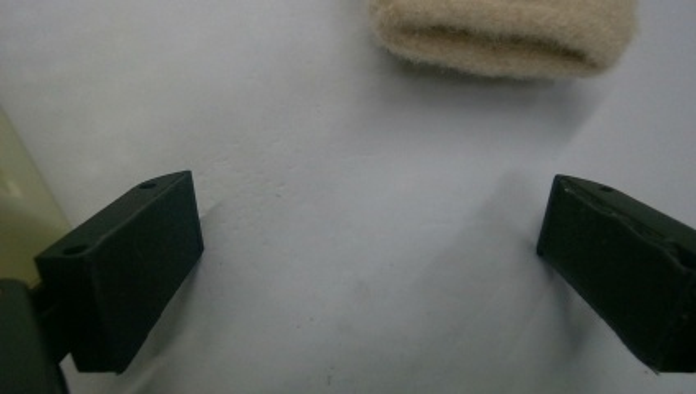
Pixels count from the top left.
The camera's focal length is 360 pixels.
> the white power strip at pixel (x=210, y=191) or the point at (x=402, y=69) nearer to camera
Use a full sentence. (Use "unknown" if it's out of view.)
unknown
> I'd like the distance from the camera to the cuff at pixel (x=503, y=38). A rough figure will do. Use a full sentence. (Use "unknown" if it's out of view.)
As far as I can tell, the cuff at pixel (x=503, y=38) is 10 cm from the camera.
